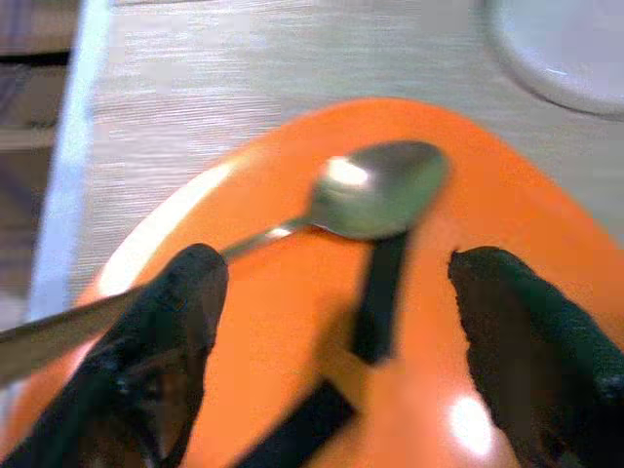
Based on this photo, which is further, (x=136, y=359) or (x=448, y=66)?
(x=448, y=66)

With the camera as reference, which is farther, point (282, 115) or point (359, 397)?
point (282, 115)

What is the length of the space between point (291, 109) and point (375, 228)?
0.08 m

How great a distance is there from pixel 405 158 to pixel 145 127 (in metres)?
0.12

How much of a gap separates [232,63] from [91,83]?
72 millimetres

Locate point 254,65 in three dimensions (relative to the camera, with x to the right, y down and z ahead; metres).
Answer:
(-0.030, -0.087, 0.207)

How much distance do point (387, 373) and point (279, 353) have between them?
39 millimetres

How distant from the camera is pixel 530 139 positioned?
0.633ft

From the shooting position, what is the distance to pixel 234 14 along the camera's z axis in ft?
0.73

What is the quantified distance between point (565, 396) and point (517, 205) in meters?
0.12

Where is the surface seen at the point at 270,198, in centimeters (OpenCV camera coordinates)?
(-1.7, -1.3, 16.1)

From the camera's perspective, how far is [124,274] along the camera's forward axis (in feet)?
0.48

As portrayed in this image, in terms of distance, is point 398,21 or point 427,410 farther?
point 398,21

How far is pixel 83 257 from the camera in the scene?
15.9 cm

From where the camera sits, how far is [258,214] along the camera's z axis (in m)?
0.16

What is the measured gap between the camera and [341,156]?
0.17 m

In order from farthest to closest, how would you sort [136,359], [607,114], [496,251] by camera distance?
1. [607,114]
2. [496,251]
3. [136,359]

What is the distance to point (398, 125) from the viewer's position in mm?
176

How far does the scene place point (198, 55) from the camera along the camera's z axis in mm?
209

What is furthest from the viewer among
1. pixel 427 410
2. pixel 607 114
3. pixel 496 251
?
pixel 607 114

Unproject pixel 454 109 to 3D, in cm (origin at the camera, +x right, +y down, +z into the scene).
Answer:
(7.2, -6.1, 19.9)

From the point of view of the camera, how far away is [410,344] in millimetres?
143
